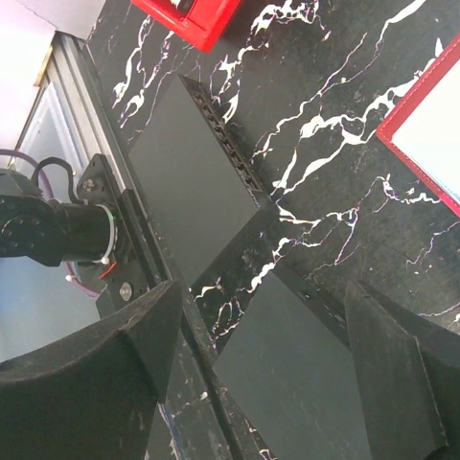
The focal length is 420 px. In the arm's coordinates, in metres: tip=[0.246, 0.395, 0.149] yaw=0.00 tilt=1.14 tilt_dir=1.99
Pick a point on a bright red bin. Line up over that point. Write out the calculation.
Bright red bin: pixel (206, 24)
Spot straight below the gripper: (407, 281)
Gap right in the picture ≈ -0.150 m
Gap up in the picture ≈ 0.213 m
Picture right, in the arm's axes = (cos(yaw), sin(yaw)) = (cos(0.00), sin(0.00)) = (1.000, 0.000)
Picture up, in the arm's axes = (-sin(yaw), cos(yaw)) = (0.000, 1.000)
Move = gap right × picture right + gap up × picture up = -0.150 × (1.000, 0.000) + 0.213 × (0.000, 1.000) = (-0.150, 0.213) m
New position = tip + move = (0.246, 0.395) + (-0.150, 0.213) = (0.096, 0.608) m
Length of the move = √((-0.150)² + 0.213²) = 0.261 m
Lined up before moving (within 0.02 m)? 0.261 ≥ 0.02, so no
